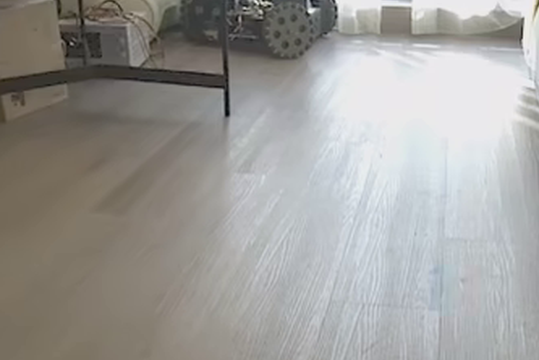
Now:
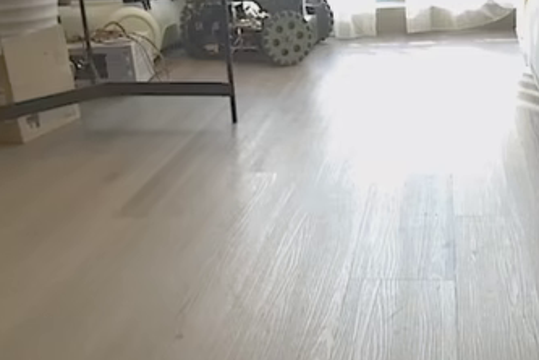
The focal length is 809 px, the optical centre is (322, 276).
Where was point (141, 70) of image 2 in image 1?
[135, 53]
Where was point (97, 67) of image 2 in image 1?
[90, 46]
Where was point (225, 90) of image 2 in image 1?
[220, 81]
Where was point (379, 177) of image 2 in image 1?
[369, 189]
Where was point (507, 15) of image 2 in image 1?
[514, 24]
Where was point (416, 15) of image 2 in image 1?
[422, 16]
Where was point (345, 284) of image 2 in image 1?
[325, 306]
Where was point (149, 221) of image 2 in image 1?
[127, 218]
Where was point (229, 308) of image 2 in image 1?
[200, 324]
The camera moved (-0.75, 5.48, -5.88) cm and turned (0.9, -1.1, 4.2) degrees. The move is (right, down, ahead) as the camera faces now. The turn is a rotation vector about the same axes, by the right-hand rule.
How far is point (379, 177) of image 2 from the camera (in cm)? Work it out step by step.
Match in image 1: (369, 189)
Lens distortion: small
With the camera's turn undone = (369, 189) rotated by (-0.9, 1.1, -4.2) degrees = (378, 198)
Parallax in y = 198 - 177 = 21 px
Pixels from centre = 198 - 276 = -78 px
Depth = (focal length * move down - pixels from centre * move ahead) / parallax = (809 * 5.48 - (-78) * (-5.88)) / 21 = (4433.32 - 458.64) / 21 = 3974.68 / 21 = 189.3 cm
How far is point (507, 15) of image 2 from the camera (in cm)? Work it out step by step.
Match in image 1: (514, 24)
Lens distortion: small
With the camera's turn undone = (514, 24) rotated by (-0.9, 1.1, -4.2) degrees = (511, 23)
Parallax in y = 23 - 15 = 8 px, too small to triangulate
Estimated depth ~ 368.0 cm
